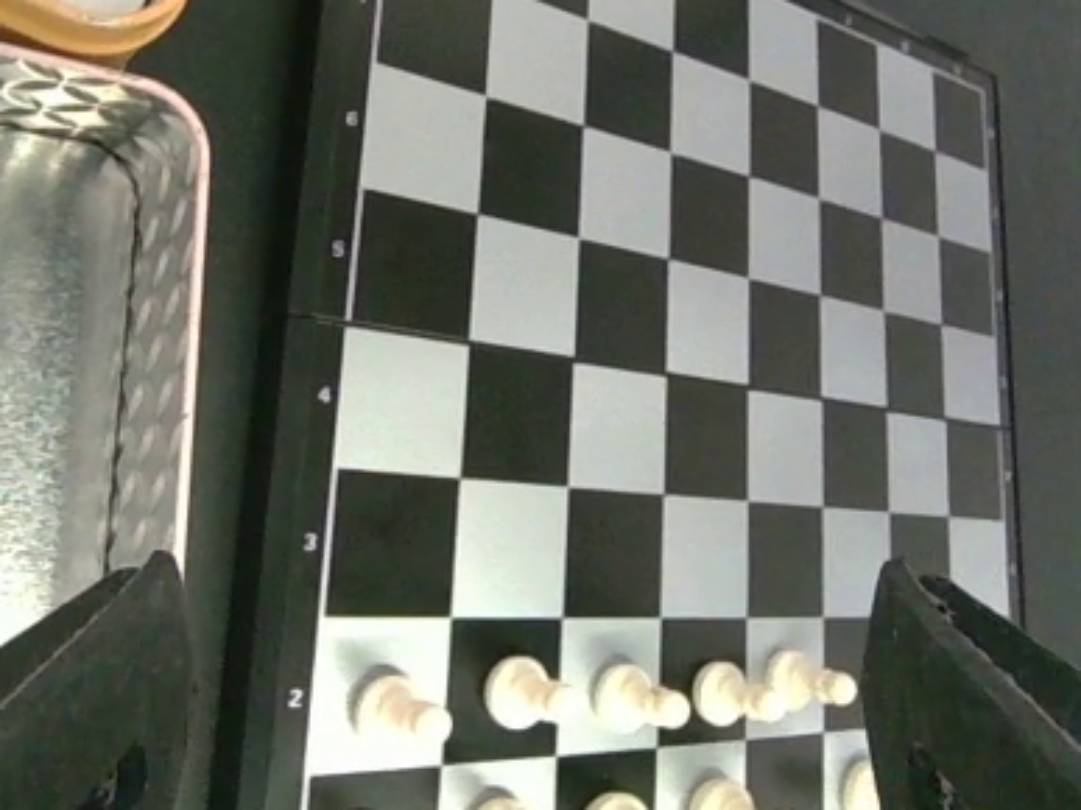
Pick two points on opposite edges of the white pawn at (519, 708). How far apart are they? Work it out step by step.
Real span ≈ 1.5 cm
Opposite edges: (505, 728), (546, 672)
Apparent span = sqrt((546 - 505)^2 + (728 - 672)^2) = 69 px
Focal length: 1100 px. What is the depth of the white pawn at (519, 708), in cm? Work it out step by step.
Depth = focal length * real span / apparent span = 1100 * 1.5 / 69 = 23.9 cm
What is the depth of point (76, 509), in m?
0.22
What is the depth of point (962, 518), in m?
0.36
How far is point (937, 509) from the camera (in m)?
0.36
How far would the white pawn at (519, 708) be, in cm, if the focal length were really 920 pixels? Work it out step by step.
Depth = focal length * real span / apparent span = 920 * 1.5 / 69 = 20.0 cm
